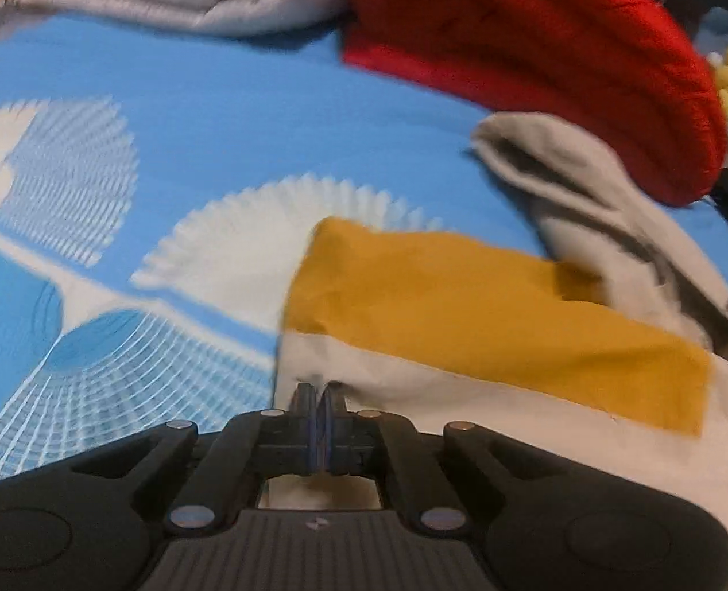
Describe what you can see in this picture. A dark gripper is over a cream and mustard-yellow cloth lying on a blue patterned sheet, with a red padded item and some greyish-beige fabric nearby.
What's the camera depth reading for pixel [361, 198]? 29.7 cm
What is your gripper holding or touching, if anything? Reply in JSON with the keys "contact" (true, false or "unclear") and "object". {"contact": "unclear", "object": "the cream and mustard-yellow cloth lies right at the fingertips, but whether they touch it can't be made out"}
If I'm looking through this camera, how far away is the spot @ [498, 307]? 19.9 cm
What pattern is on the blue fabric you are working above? It has fan-like or shell-like shapes in white and blue with fine radiating lines.
